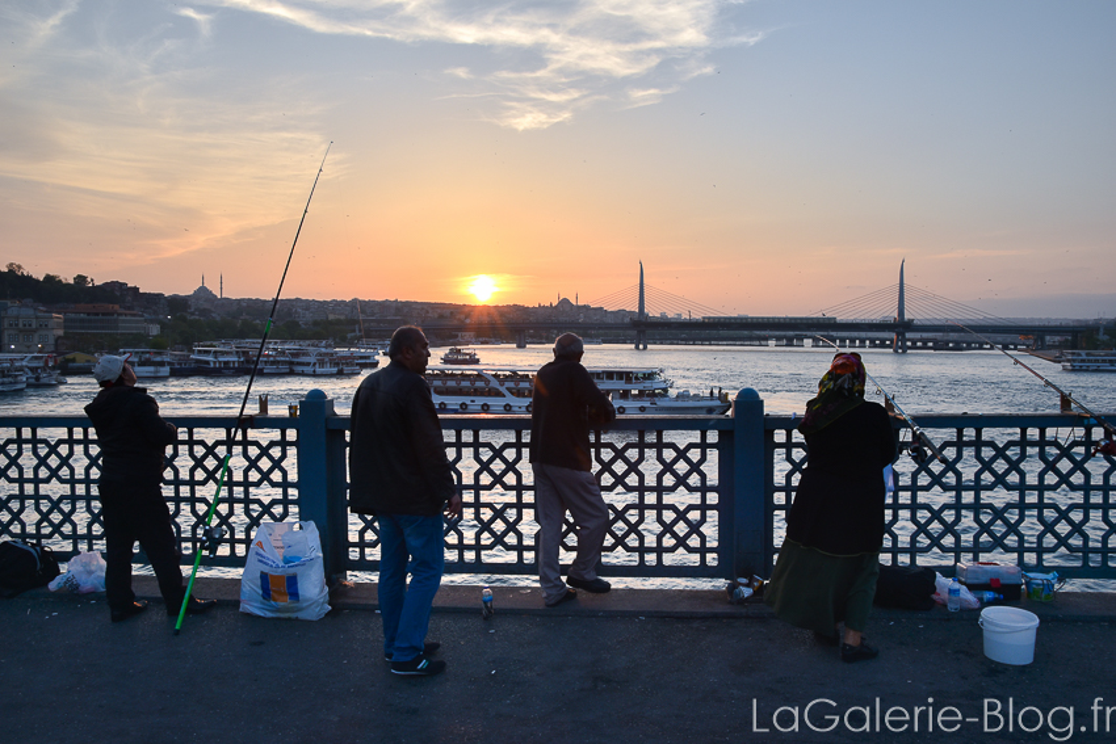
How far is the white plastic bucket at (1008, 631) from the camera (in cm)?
331.1
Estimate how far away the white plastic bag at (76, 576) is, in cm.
423.4
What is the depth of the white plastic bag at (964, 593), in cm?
392.0
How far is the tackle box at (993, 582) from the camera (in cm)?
404.7
